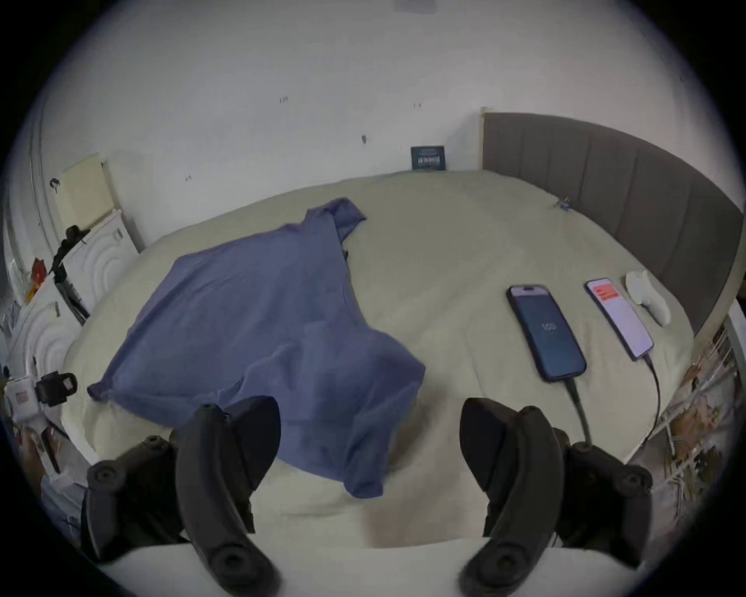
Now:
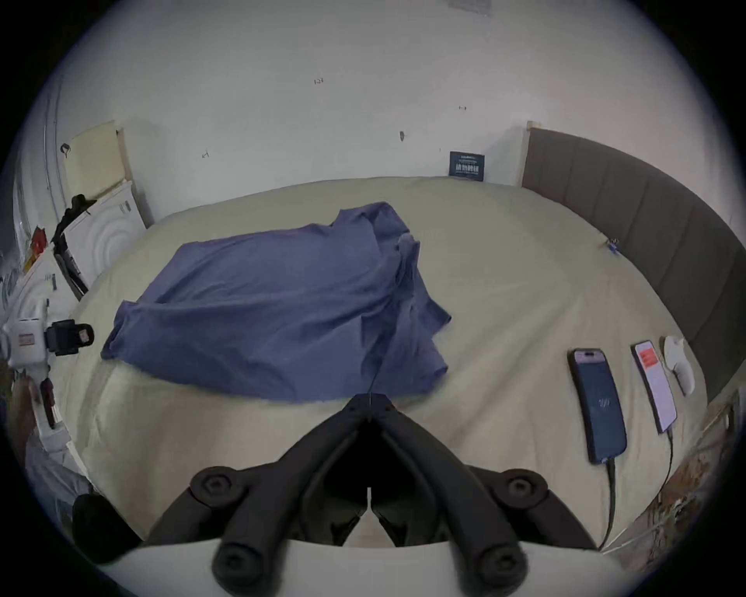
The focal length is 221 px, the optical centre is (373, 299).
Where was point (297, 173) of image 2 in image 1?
[273, 185]
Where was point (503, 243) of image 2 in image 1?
[450, 216]
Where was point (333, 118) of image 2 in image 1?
[300, 131]
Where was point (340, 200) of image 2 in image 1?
[308, 202]
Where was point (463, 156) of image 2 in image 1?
[423, 149]
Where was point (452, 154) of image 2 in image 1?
[413, 149]
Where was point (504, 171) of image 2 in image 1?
[465, 157]
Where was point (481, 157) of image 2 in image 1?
[441, 148]
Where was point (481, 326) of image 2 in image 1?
[420, 277]
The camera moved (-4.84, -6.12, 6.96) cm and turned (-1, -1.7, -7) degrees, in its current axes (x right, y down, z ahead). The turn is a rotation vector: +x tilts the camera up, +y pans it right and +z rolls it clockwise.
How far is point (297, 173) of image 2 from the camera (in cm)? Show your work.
Match in image 1: (273, 185)
Lens distortion: too large to triangulate
Depth ≈ 87.5 cm
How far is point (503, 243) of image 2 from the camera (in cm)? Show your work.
Match in image 1: (450, 216)
Lens distortion: too large to triangulate
Depth ≈ 37.9 cm
